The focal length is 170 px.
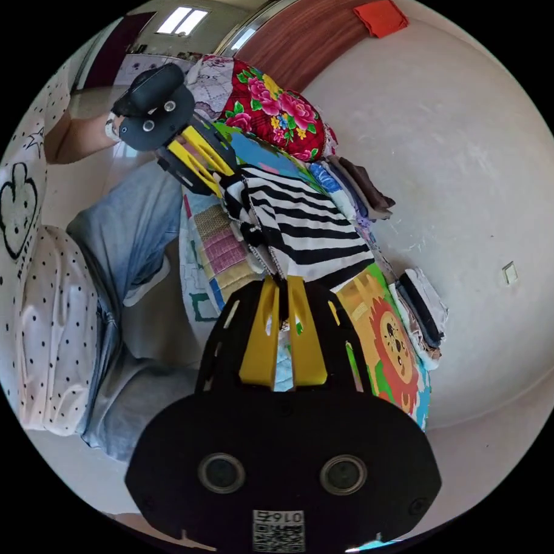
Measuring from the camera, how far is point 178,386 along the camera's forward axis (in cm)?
30.2

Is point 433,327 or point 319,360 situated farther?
point 433,327

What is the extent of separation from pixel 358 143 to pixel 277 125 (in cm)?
67.9

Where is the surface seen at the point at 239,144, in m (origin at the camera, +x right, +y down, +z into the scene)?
(-0.148, -0.506, 0.530)

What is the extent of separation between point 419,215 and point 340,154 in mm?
726

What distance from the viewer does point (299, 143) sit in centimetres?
80.5

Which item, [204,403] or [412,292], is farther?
[412,292]

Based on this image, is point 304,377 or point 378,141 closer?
point 304,377

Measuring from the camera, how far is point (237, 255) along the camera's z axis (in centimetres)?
31.9

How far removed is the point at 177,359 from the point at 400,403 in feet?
2.96

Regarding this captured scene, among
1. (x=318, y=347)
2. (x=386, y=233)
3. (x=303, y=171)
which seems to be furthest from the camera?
(x=386, y=233)

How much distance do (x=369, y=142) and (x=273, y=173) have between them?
36.93 inches

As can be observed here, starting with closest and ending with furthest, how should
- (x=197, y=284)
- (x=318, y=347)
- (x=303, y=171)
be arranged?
(x=318, y=347) < (x=197, y=284) < (x=303, y=171)

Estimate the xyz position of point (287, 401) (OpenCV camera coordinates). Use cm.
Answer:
(0.3, 4.0, 4.7)

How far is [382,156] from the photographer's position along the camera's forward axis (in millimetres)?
857

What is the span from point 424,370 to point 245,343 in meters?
1.02

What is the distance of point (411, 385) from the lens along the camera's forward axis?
423 millimetres

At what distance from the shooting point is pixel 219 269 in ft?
1.05

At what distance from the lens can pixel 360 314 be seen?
1.407ft

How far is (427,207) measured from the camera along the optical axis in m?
0.76

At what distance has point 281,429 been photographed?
0.04m

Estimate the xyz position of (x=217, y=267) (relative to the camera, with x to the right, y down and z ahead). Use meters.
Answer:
(-0.117, -0.018, 0.324)

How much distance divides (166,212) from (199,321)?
34.6cm
